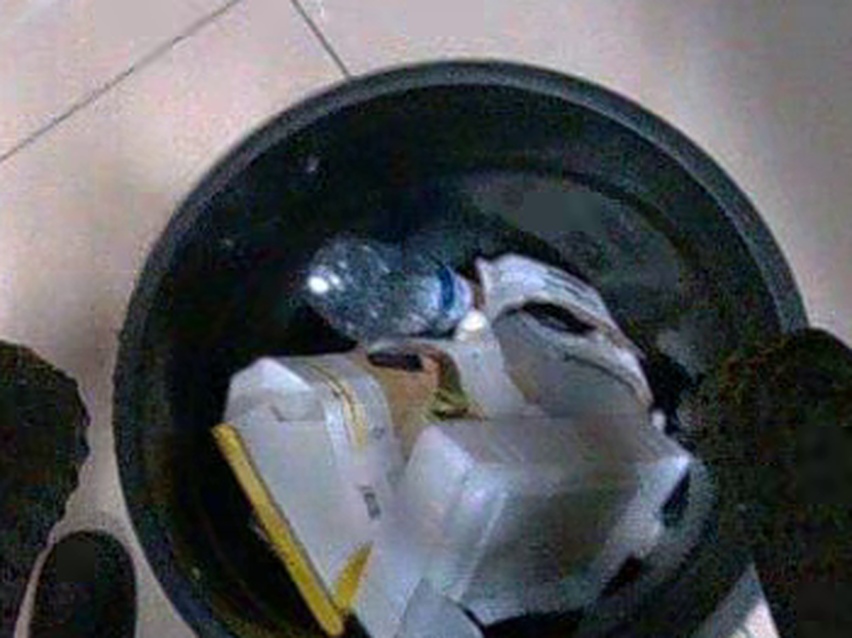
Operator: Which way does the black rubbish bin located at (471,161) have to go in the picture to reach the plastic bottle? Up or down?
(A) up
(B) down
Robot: B
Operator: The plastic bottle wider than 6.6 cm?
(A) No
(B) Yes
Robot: A
